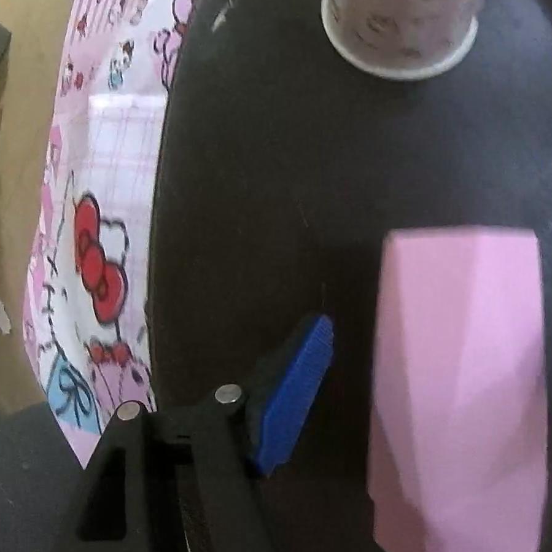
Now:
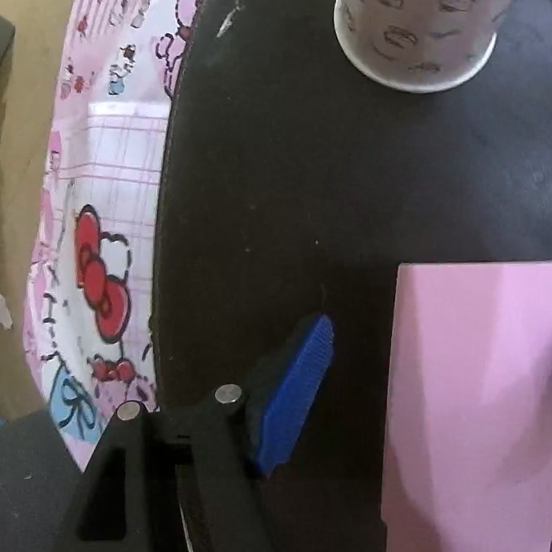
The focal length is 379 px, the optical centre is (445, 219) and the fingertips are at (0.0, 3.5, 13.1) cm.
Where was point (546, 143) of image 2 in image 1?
[528, 127]
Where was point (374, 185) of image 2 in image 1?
[362, 172]
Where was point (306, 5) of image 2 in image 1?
[297, 7]
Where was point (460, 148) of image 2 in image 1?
[444, 133]
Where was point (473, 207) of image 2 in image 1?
[457, 190]
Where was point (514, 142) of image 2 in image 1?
[497, 127]
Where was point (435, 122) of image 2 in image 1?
[421, 112]
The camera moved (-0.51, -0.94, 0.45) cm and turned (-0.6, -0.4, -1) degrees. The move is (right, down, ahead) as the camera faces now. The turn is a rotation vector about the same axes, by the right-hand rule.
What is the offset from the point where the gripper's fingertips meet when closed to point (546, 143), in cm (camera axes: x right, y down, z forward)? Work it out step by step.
In image 1: (528, 127)
Lens distortion: small
Corrected for the turn = (528, 127) rotated by (0.6, 0.4, 1) degrees = (533, 124)
Parallax in y = 124 - 143 = -19 px
Pixels from centre = 124 - 219 = -95 px
Depth = (focal length · move down - pixels from centre · move ahead) / parallax = (379 · (-0.94) - (-95) · 0.45) / (-19) = (-356.26 - (-42.75)) / (-19) = -313.51 / (-19) = 16.5 cm
Right of the camera ≈ 4.6 cm
Down from the camera ≈ -3.4 cm
Offset = (right, down, depth) - fingertips = (4.6, -3.4, 16.5) - (0.0, 3.5, 13.1) = (4.6, -6.9, 3.4) cm
Would the fingertips close on that exact spot? no
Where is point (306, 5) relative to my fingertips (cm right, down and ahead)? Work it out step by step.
In image 1: (297, 7)
Lens distortion: too large to triangulate
Depth by eye ≈ 13.6 cm
Right of the camera ≈ -6.0 cm
Down from the camera ≈ -9.2 cm
Offset = (right, down, depth) - fingertips = (-6.0, -9.2, 13.6) - (0.0, 3.5, 13.1) = (-6.0, -12.7, 0.5) cm
Would the fingertips close on that exact spot? no
